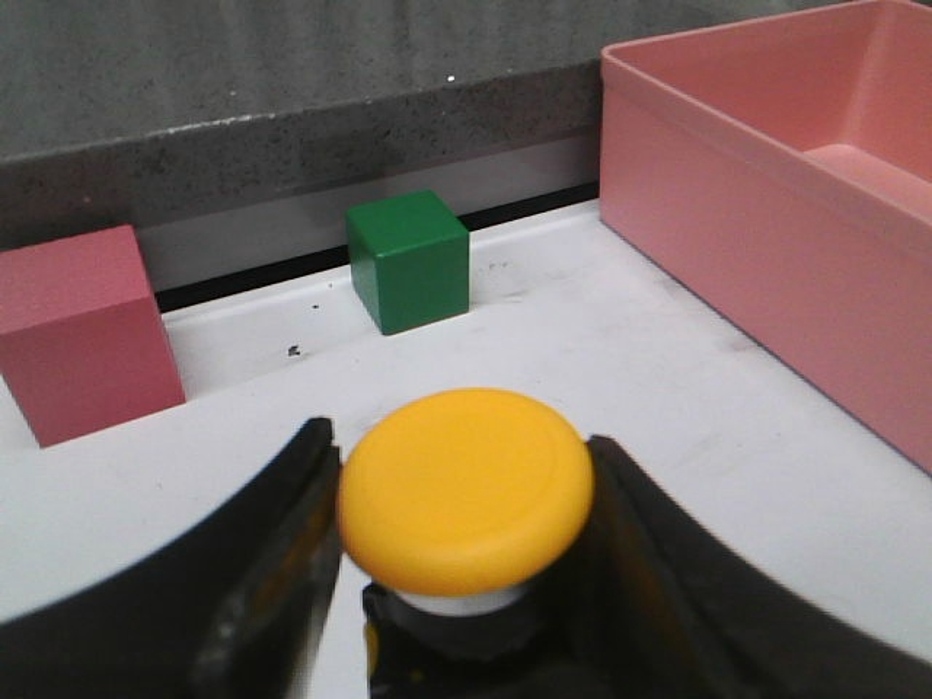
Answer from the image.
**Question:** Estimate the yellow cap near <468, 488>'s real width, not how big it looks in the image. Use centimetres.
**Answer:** 3.6 centimetres

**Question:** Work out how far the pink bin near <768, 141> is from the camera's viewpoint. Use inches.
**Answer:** 11.8 inches

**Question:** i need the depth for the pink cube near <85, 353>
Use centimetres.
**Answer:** 28.8 centimetres

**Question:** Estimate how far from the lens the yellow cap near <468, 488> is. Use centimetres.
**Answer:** 9.9 centimetres

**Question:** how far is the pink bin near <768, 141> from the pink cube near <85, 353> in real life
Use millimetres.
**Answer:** 292 millimetres

